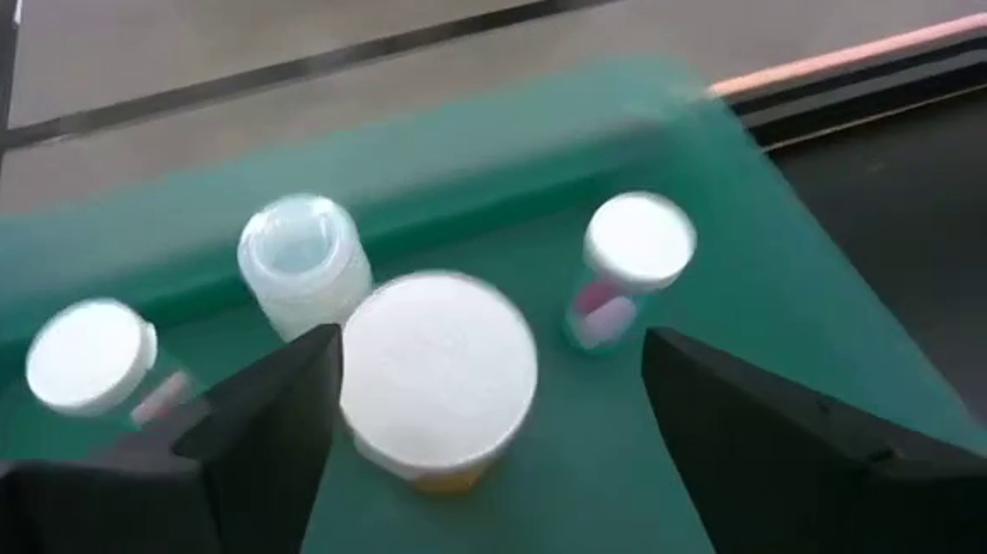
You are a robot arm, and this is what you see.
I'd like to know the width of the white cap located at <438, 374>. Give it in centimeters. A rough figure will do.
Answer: 5
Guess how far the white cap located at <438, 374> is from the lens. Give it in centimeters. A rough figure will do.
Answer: 13
